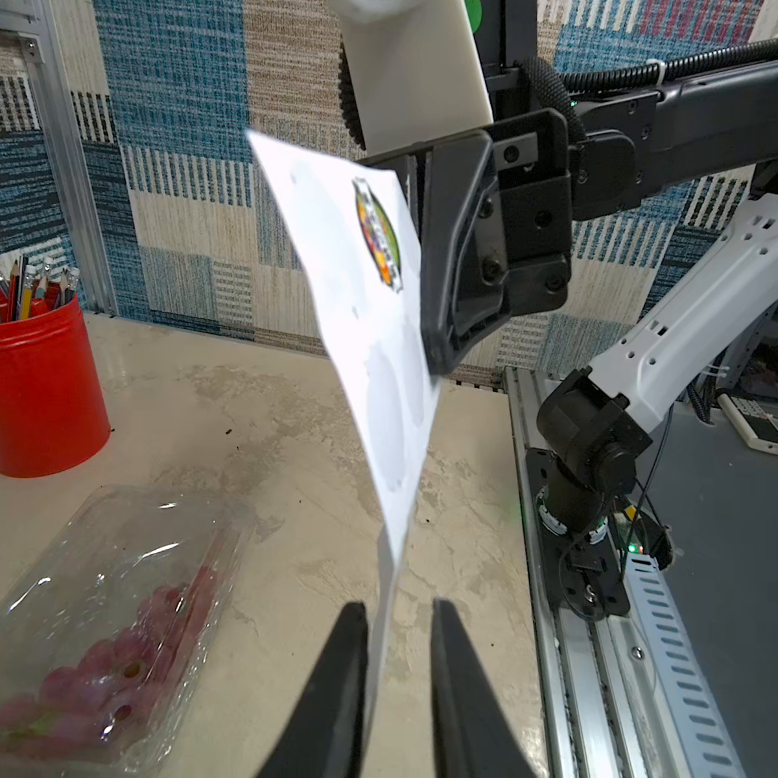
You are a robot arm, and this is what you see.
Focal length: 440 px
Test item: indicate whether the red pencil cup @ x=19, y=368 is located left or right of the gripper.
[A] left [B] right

[A] left

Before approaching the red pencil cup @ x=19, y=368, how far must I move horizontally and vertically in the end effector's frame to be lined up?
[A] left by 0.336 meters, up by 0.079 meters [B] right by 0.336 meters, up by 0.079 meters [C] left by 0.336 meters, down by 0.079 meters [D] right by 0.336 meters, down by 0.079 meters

[C] left by 0.336 meters, down by 0.079 meters

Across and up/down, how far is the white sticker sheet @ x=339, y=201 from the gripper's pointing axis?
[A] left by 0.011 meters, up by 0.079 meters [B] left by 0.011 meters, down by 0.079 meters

[A] left by 0.011 meters, up by 0.079 meters

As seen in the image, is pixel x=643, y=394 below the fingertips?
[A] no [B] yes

[A] no

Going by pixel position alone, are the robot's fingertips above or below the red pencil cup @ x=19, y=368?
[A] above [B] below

[B] below

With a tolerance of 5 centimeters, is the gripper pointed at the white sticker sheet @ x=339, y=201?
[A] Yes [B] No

[B] No

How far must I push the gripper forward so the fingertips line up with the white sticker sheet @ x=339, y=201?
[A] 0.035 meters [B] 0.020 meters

[B] 0.020 meters

